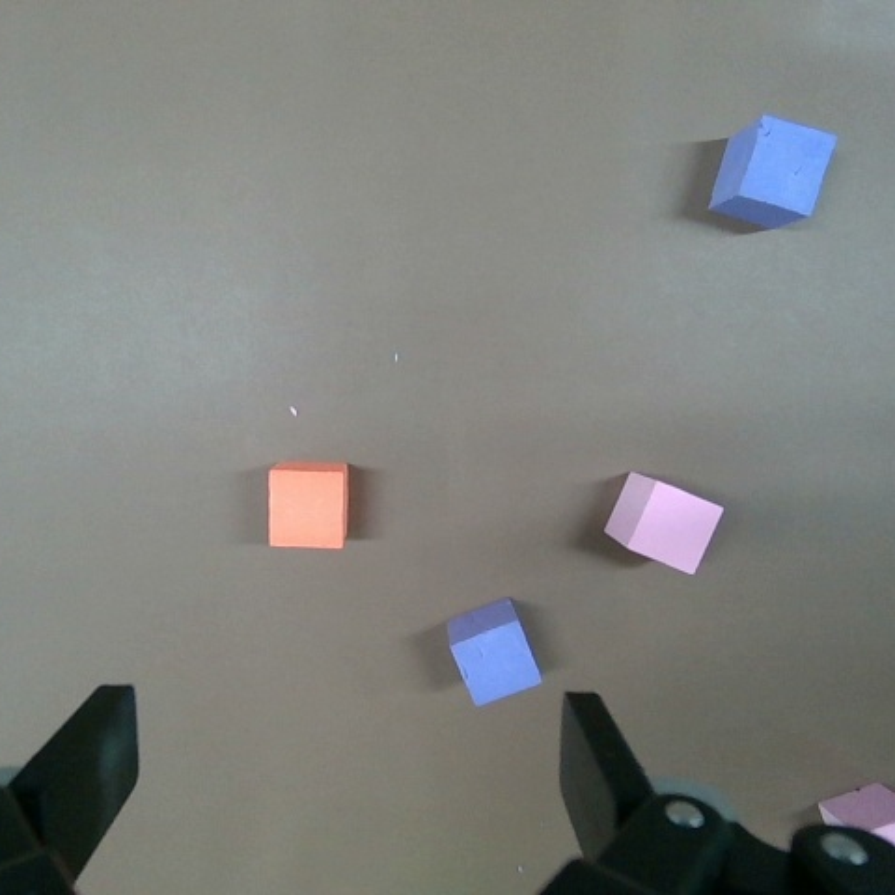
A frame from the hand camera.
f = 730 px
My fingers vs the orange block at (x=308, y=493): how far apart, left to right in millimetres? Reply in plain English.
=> About 60 millimetres left, I think.
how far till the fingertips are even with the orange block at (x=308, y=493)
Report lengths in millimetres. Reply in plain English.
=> 416 millimetres more.
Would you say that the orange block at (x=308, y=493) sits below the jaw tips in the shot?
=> No.
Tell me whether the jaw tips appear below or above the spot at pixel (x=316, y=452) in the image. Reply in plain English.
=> In the image, the jaw tips are below the spot at pixel (x=316, y=452).
